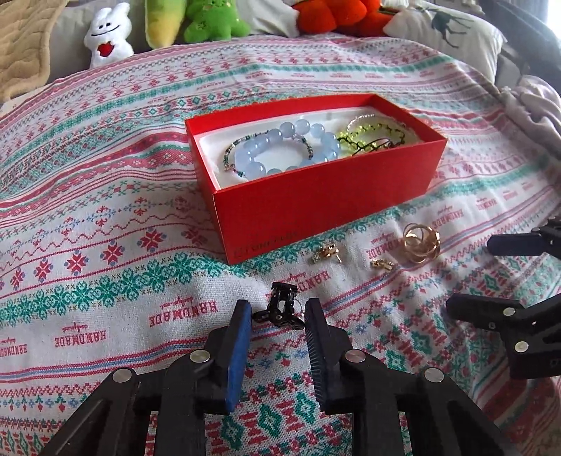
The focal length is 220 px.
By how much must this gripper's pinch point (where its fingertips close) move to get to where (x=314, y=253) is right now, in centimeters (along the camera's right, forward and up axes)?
(2.1, 2.9, 2.3)

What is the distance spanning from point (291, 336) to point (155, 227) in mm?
105

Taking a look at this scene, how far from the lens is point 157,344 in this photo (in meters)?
0.11

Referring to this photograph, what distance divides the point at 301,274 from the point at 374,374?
0.301ft

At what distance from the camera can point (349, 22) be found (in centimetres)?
57.0

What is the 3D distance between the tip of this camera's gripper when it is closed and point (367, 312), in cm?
5.1

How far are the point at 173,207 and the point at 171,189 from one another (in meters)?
0.02

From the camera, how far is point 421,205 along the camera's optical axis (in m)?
0.19

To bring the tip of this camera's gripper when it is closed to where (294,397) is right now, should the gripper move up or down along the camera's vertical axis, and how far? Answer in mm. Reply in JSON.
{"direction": "down", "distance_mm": 41}

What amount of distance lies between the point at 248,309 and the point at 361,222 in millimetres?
102

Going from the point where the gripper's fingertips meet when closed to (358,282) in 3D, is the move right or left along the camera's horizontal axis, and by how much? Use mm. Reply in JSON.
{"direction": "right", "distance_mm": 47}

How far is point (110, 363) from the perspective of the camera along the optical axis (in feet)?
0.34

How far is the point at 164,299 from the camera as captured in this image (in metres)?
0.13

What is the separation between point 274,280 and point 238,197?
5.7cm

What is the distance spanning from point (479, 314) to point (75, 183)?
0.32m

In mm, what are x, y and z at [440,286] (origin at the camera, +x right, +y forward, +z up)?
(108, 147, -35)

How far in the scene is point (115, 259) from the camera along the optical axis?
132 mm

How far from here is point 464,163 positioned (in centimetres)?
23.3

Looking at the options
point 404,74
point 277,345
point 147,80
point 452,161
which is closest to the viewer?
point 277,345

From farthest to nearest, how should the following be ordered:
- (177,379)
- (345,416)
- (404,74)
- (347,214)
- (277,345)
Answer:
(404,74) > (347,214) > (277,345) > (345,416) > (177,379)

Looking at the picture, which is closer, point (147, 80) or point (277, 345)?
point (277, 345)

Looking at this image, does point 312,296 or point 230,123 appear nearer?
point 312,296

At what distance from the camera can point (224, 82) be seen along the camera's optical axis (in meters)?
0.31

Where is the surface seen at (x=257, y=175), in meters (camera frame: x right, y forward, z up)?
(-0.014, 0.147, 0.034)

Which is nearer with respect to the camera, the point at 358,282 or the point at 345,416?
the point at 345,416

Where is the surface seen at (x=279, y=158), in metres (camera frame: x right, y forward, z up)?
(-0.001, 0.163, 0.050)

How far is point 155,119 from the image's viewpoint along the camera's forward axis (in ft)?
0.76
